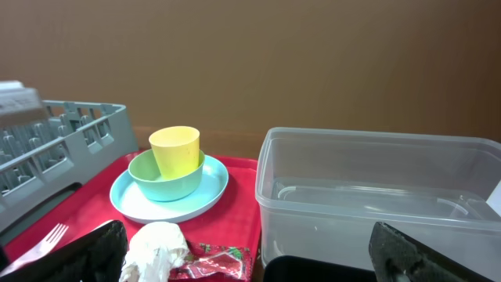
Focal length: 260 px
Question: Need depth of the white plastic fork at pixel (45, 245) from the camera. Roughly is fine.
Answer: 311mm.

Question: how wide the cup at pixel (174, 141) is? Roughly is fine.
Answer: 70mm.

